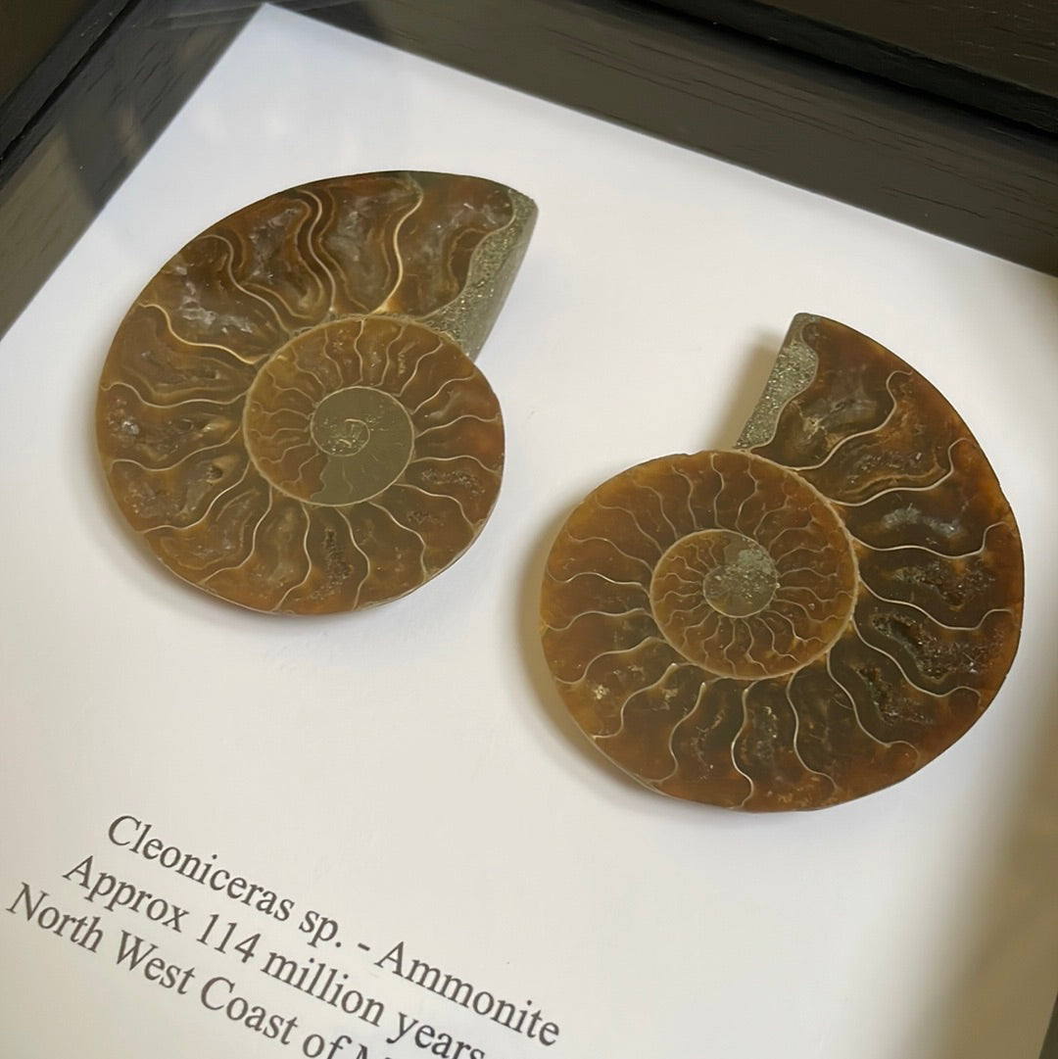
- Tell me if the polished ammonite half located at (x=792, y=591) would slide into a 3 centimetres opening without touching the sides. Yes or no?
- no
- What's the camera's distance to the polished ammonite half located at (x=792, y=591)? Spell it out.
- twenty centimetres
